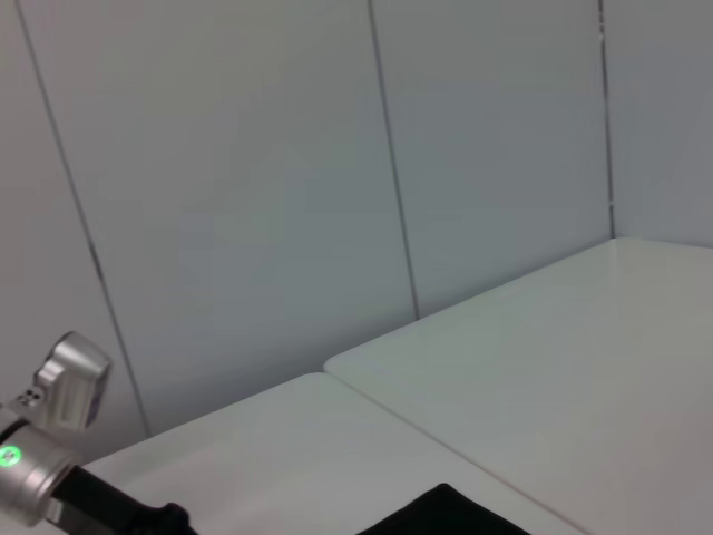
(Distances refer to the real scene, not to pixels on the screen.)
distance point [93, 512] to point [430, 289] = 24.8 inches
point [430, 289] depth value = 39.2 inches
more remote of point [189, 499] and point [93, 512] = point [189, 499]
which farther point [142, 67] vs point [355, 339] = point [355, 339]
